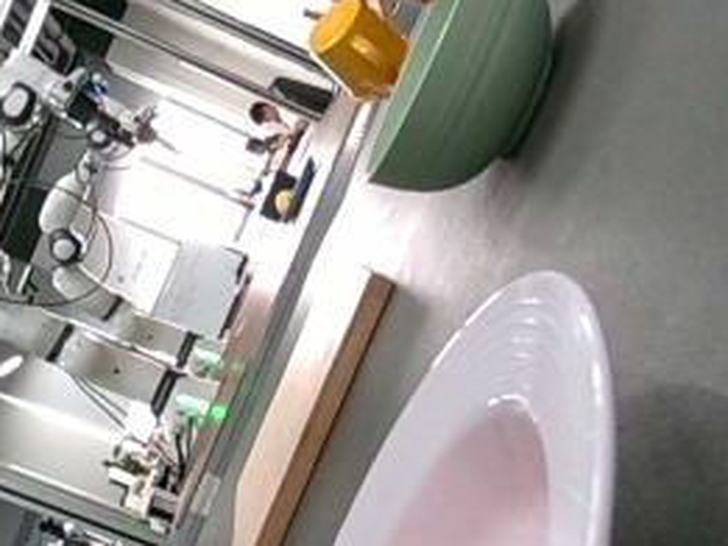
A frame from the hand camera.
**Question:** camera distance: the surface at (x=726, y=349) less than the surface at (x=85, y=525)?
Options: No | Yes
**Answer:** Yes

**Question:** The surface at (x=603, y=352) nearer to the lens than the surface at (x=620, y=344)?
Options: Yes | No
**Answer:** Yes

**Question:** In this image, which is closer: the surface at (x=578, y=324) or the surface at (x=341, y=444)?
Options: the surface at (x=578, y=324) | the surface at (x=341, y=444)
**Answer:** the surface at (x=578, y=324)

**Question:** Quick one: depth of the surface at (x=394, y=447)?
Options: 558 mm | 962 mm | 1658 mm | 324 mm
**Answer:** 324 mm

